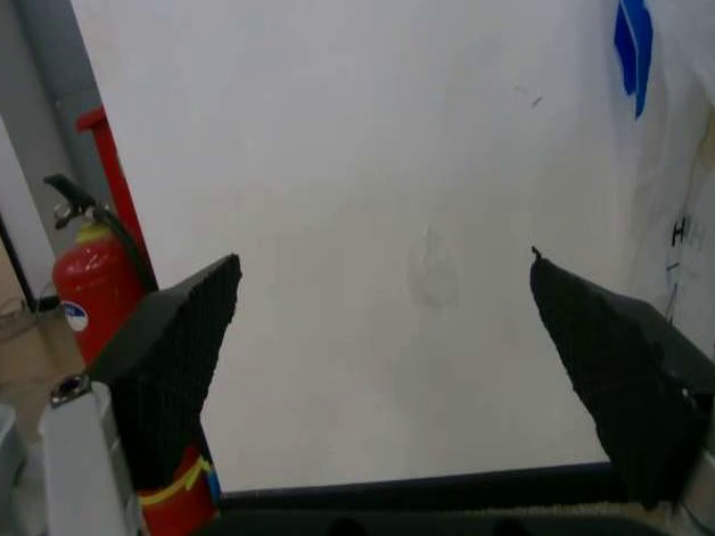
- Tell me how far into the scene the surface at (x=314, y=126) sits, measured from the camera. (in centimeters) Tell me briefly.
- 44.3 cm or so.
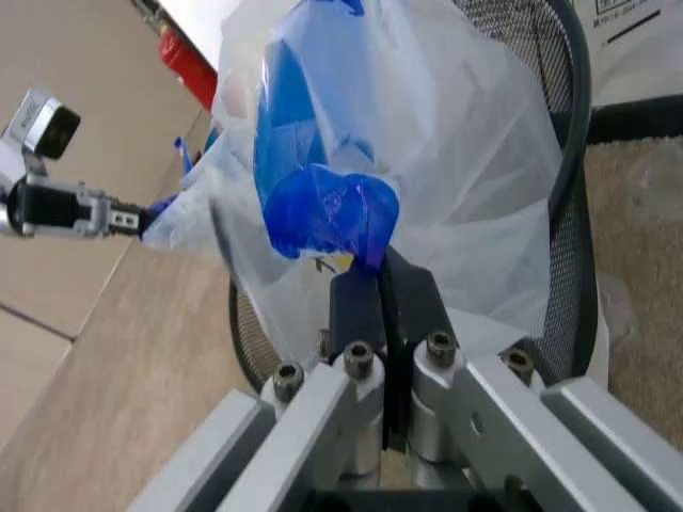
- Tell me how far into the scene the surface at (x=210, y=42) sits, measured from the camera. (in centimeters) Tell me briefly.
- 81.7 cm or so.
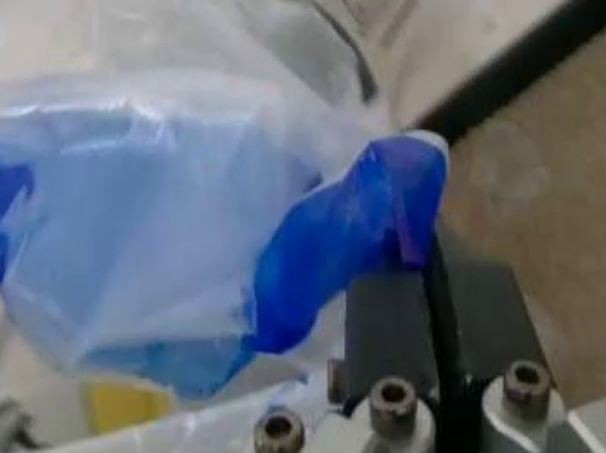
- Tell me how far into the scene the surface at (x=598, y=66) sits, measured from the camera. (in centimeters) Tell me briefly.
- 52.9 cm or so.
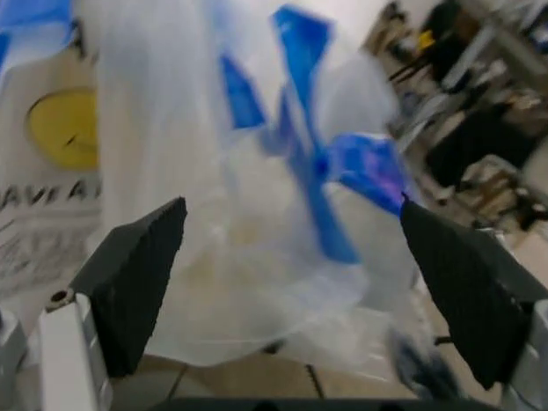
- Tell me how far into the scene the surface at (x=507, y=138) sits, measured from the camera. (in centimeters) Tell me briefly.
- 167.2 cm or so.
